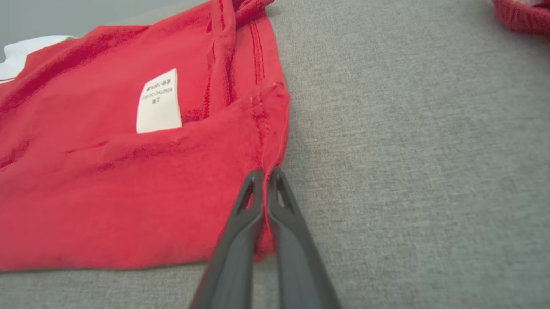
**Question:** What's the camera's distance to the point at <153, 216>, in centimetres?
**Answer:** 12.3 centimetres.

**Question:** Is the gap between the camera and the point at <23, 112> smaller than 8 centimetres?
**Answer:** No.

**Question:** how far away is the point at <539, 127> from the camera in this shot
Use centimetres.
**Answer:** 11.8 centimetres.

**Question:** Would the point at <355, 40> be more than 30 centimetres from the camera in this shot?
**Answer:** No.

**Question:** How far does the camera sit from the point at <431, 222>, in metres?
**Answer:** 0.106 metres.

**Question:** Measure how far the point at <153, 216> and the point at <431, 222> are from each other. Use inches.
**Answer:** 4.9 inches.

